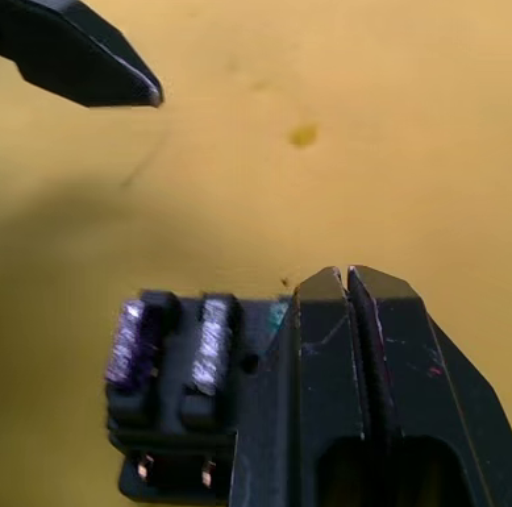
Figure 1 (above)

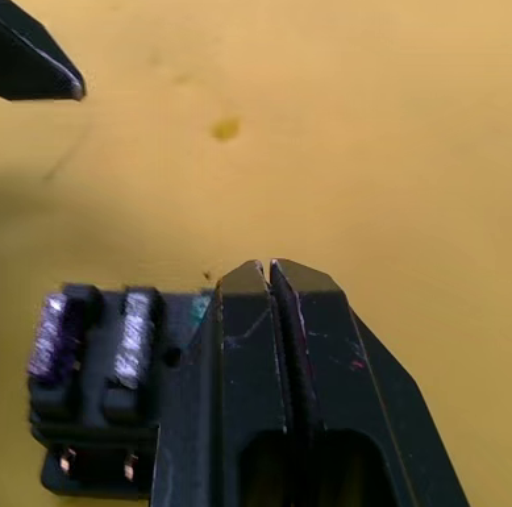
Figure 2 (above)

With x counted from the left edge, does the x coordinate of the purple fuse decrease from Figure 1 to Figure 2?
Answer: yes
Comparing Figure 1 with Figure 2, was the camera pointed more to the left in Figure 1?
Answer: yes
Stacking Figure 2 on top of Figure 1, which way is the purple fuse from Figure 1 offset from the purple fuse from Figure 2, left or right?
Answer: right
